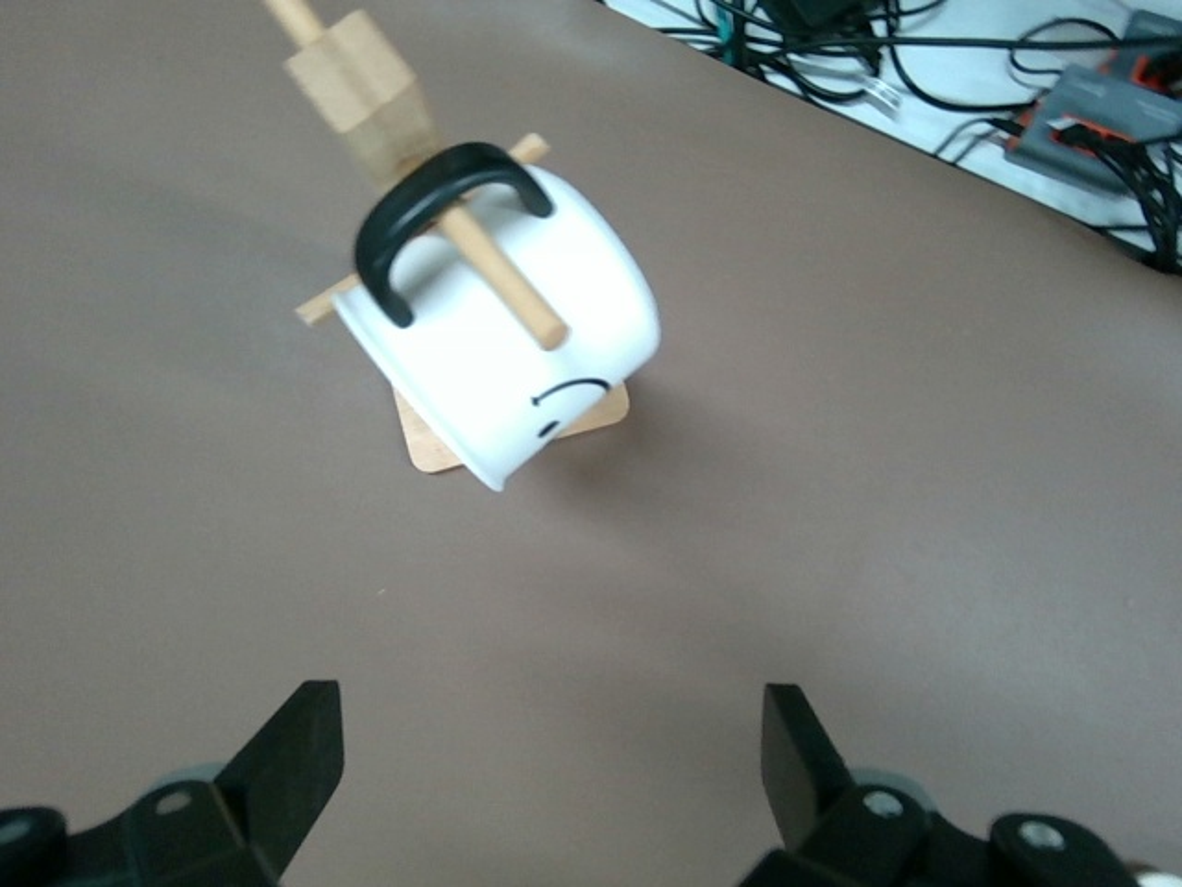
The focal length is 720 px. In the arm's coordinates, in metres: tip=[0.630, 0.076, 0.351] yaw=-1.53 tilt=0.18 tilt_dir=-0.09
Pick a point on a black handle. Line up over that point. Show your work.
Black handle: pixel (470, 165)
Where the gripper would land: (573, 581)
Gap right in the image ≈ -0.023 m
Gap up in the image ≈ 0.148 m
Image right, in the arm's axes = (cos(yaw), sin(yaw)) = (cos(-1.53), sin(-1.53)) = (0.041, -0.999)
Image up, in the arm's axes = (-sin(yaw), cos(yaw)) = (0.999, 0.041)
Move = gap right × image right + gap up × image up = -0.023 × (0.041, -0.999) + 0.148 × (0.999, 0.041) = (0.147, 0.029) m
Target = tip + move = (0.630, 0.076) + (0.147, 0.029) = (0.777, 0.105) m
Length of the move = √(0.147² + 0.029²) = 0.150 m
Lined up before the move (within 0.02 m)? 0.150 ≥ 0.02, so no
